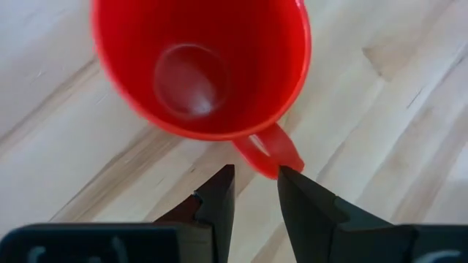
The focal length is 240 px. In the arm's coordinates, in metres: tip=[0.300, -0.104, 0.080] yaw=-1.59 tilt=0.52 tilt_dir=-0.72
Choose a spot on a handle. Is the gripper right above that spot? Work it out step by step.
Handle: at (273, 138)
Going straight down, the gripper lands at: (214, 163)
Error right in the picture: about 0.012 m
Error up in the picture: about 0.017 m
Picture right, in the arm's axes = (cos(yaw), sin(yaw)) = (cos(-1.59), sin(-1.59)) = (-0.019, -1.000)
Picture up, in the arm's axes = (-sin(yaw), cos(yaw)) = (1.000, -0.019)
Move = error right * picture right + error up * picture up = 0.012 * (-0.019, -1.000) + 0.017 * (1.000, -0.019) = (0.017, -0.012) m
Target = tip + move = (0.300, -0.104) + (0.017, -0.012) = (0.317, -0.116) m
Length of the move = sqrt(0.017^2 + (-0.012)^2) = 0.021 m
Lined up (within 0.02 m)? 0.021 >= 0.02, so no
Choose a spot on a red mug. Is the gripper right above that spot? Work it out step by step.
Red mug: at (205, 58)
Going straight down, the gripper lands at: (214, 163)
Error right in the picture: about -0.010 m
Error up in the picture: about 0.075 m
Picture right, in the arm's axes = (cos(yaw), sin(yaw)) = (cos(-1.59), sin(-1.59)) = (-0.019, -1.000)
Picture up, in the arm's axes = (-sin(yaw), cos(yaw)) = (1.000, -0.019)
Move = error right * picture right + error up * picture up = -0.010 * (-0.019, -1.000) + 0.075 * (1.000, -0.019) = (0.075, 0.009) m
Target = tip + move = (0.300, -0.104) + (0.075, 0.009) = (0.375, -0.095) m
Length of the move = sqrt(0.075^2 + 0.009^2) = 0.076 m
Lined up (within 0.02 m)? 0.076 >= 0.02, so no
